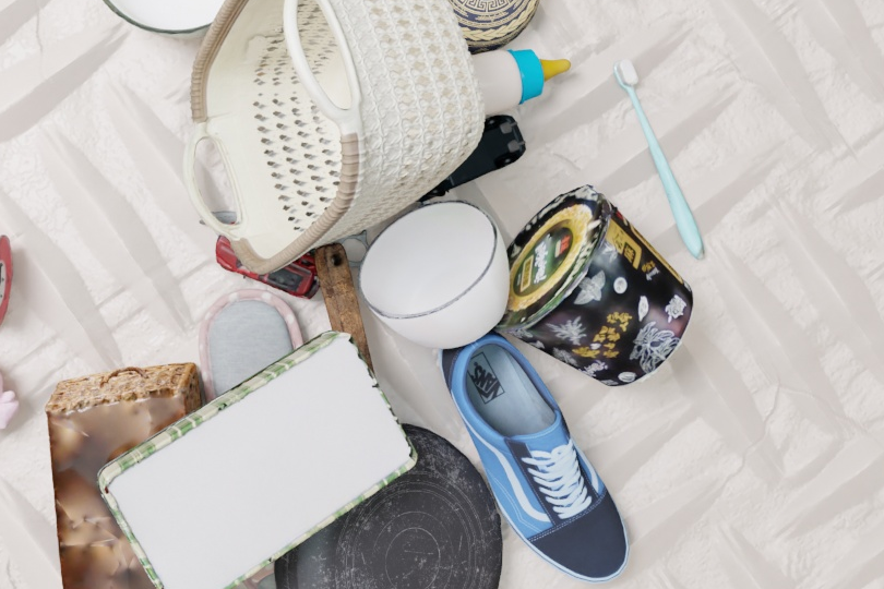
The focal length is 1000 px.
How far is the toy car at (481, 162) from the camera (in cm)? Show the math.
Opposite edges: (420, 198), (525, 150)
Physical size across the view ≈ 9.4 cm
Size in the image = √((525 - 420)² + (198 - 150)²) = 115 px
Distance from the camera = focal length · physical size / size in the image = 1000 · 9.4 / 115 = 81.7 cm
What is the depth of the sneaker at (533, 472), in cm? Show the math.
Opposite edges: (464, 345), (604, 581)
Physical size across the view ≈ 21.6 cm
Size in the image = √((604 - 464)² + (581 - 345)²) = 274 px
Distance from the camera = focal length · physical size / size in the image = 1000 · 21.6 / 274 = 78.8 cm
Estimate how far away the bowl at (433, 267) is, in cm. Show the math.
Opposite edges: (358, 275), (509, 275)
Physical size across the view ≈ 11.6 cm
Size in the image = 509 - 358 = 151 px
Distance from the camera = focal length · physical size / size in the image = 1000 · 11.6 / 151 = 76.8 cm
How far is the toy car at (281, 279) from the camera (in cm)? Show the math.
Opposite edges: (216, 258), (317, 277)
Physical size across the view ≈ 8.3 cm
Size in the image = √((317 - 216)² + (277 - 258)²) = 103 px
Distance from the camera = focal length · physical size / size in the image = 1000 · 8.3 / 103 = 80.6 cm
